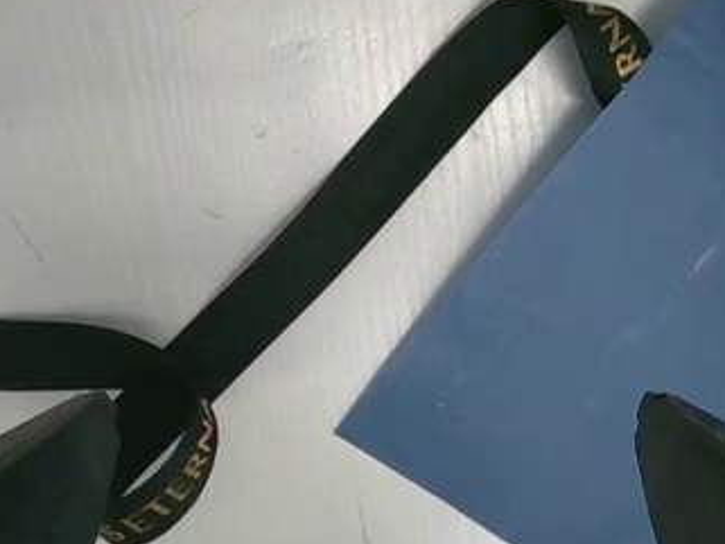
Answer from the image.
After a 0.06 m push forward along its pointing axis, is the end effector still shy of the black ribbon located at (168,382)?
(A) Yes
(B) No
A
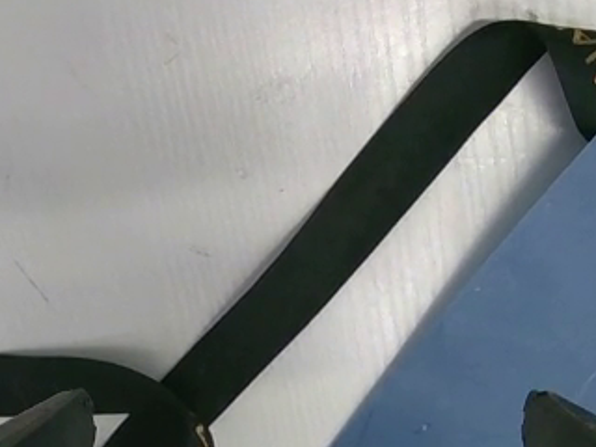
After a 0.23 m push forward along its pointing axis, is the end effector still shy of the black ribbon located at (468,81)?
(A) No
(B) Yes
A
